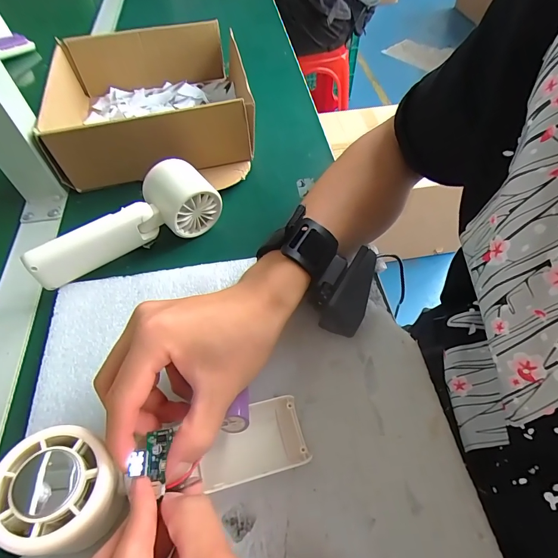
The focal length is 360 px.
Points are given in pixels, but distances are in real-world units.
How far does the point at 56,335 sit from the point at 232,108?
0.26 meters

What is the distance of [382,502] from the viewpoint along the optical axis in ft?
0.71

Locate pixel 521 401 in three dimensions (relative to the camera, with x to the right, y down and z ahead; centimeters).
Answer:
(14.4, 7.3, 21.2)

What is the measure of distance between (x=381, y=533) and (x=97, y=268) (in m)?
0.29

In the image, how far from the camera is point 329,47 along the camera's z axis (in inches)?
46.90

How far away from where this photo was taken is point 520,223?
201mm

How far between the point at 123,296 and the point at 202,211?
0.10 meters

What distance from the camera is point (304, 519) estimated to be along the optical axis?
0.21m

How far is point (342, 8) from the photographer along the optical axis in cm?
110.3

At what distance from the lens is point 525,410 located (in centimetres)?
21.2

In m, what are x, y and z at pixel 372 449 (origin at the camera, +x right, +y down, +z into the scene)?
(0.061, 0.111, 0.233)

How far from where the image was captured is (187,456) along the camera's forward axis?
18.9cm

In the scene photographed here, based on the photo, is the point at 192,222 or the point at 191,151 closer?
the point at 192,222

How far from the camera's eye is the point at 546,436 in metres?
0.20

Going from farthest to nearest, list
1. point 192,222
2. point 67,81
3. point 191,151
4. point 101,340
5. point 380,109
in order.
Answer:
point 380,109, point 67,81, point 191,151, point 192,222, point 101,340

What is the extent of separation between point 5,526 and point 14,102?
1.147 feet

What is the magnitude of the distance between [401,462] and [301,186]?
0.908 ft

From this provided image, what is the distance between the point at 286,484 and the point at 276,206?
26.9 cm

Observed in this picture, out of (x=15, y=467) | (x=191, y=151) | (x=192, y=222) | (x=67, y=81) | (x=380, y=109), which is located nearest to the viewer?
(x=15, y=467)

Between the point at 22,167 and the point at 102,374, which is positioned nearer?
the point at 102,374

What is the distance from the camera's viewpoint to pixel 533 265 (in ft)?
0.66

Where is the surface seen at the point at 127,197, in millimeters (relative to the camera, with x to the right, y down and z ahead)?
(-171, -92, 403)

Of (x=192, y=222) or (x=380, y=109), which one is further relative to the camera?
(x=380, y=109)
